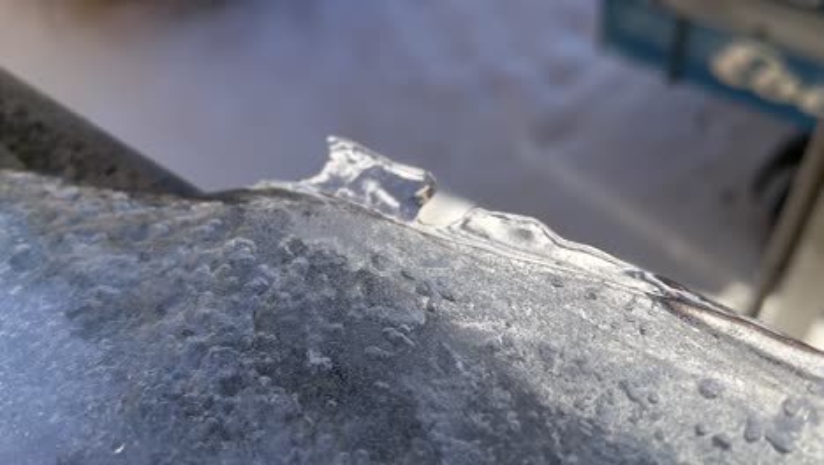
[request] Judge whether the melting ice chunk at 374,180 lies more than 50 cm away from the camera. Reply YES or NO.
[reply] NO.
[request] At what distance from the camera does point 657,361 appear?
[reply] 22.7 cm.
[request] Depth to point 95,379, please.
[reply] 22.5 cm.
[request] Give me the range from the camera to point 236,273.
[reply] 23.8 cm.
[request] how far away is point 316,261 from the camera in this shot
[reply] 24.0 cm.
